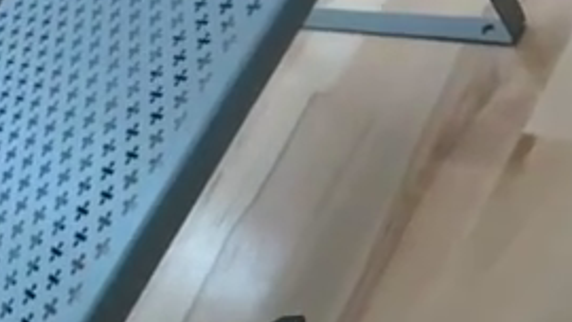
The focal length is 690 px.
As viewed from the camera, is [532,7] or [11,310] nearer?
[11,310]

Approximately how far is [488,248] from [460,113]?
0.08 metres

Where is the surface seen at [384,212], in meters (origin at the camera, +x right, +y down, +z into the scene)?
(0.050, 0.026, 0.341)

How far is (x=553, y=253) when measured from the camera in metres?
0.27

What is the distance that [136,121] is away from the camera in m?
0.25

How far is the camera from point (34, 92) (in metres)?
0.31

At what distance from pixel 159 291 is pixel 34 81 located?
149mm

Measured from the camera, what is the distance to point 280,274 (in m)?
0.36

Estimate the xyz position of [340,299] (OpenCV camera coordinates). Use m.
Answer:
(0.027, 0.068, 0.330)

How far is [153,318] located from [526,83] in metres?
0.24

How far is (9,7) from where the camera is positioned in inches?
14.82

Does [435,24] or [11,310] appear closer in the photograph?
[11,310]

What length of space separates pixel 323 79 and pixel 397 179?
3.97 inches

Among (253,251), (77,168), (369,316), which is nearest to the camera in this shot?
(77,168)

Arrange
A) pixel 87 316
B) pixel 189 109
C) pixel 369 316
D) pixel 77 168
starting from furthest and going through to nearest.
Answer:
1. pixel 369 316
2. pixel 77 168
3. pixel 189 109
4. pixel 87 316

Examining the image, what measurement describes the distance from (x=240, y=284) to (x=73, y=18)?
0.15 meters

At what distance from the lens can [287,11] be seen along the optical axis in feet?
0.79

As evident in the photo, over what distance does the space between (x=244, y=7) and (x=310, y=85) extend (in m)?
0.18

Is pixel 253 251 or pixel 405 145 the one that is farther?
pixel 253 251

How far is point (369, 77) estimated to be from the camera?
1.309 ft

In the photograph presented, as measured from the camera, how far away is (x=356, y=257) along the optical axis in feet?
1.10

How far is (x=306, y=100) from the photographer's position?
422 mm

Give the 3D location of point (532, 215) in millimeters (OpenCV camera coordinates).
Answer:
(108, 23, 289)
